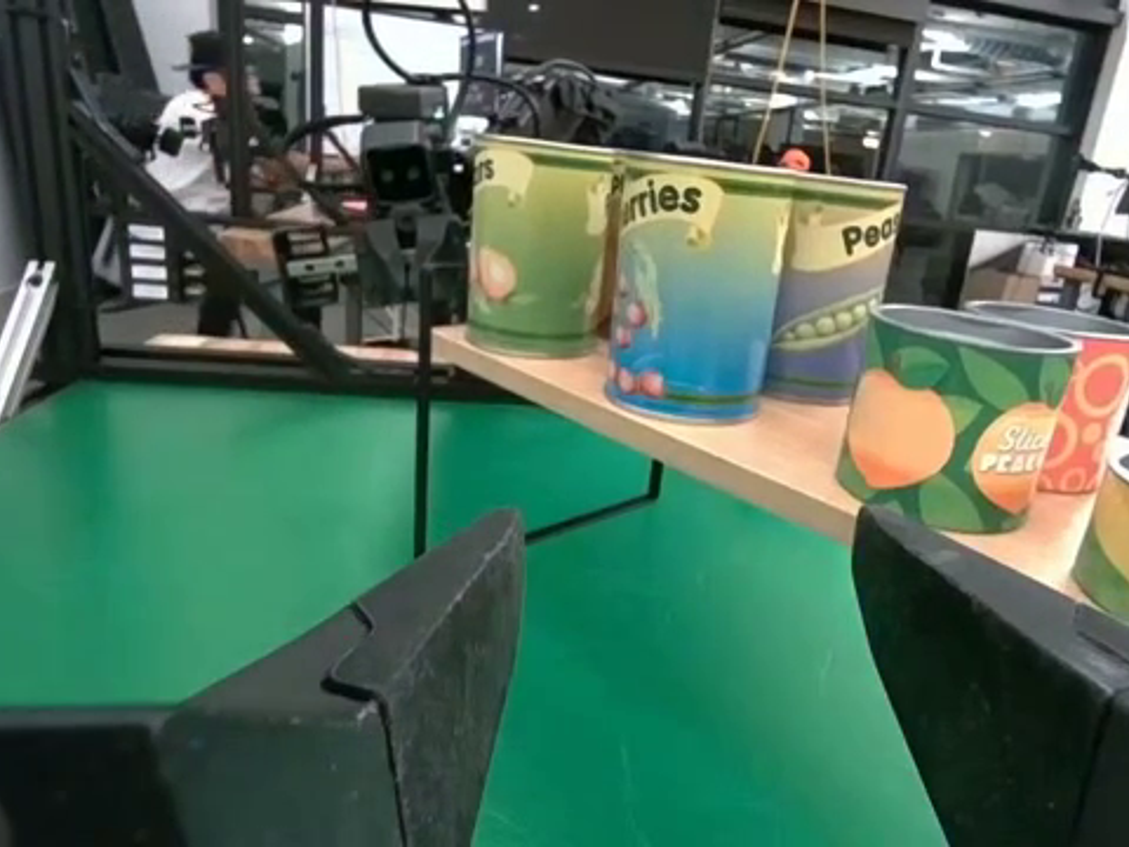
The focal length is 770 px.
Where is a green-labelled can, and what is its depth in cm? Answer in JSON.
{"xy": [542, 179], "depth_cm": 34.9}
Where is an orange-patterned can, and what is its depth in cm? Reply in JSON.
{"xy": [1113, 342], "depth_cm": 26.2}
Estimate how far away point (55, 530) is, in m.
0.444
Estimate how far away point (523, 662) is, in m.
0.378
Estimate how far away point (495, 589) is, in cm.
8.6
